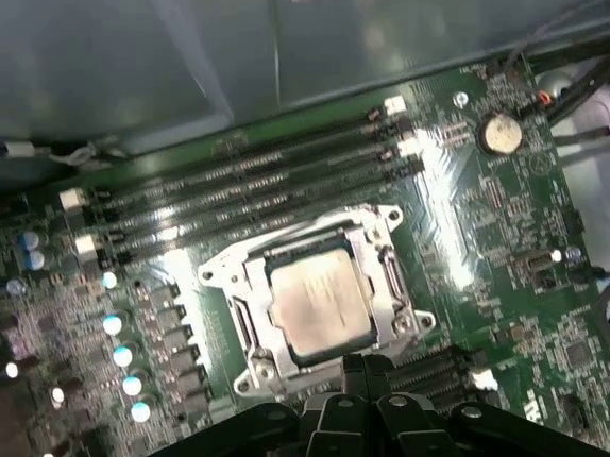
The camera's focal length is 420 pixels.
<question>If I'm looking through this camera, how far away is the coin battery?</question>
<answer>21.3 cm.</answer>
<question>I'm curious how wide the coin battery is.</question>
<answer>2.2 cm.</answer>
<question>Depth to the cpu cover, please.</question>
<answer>20.2 cm.</answer>
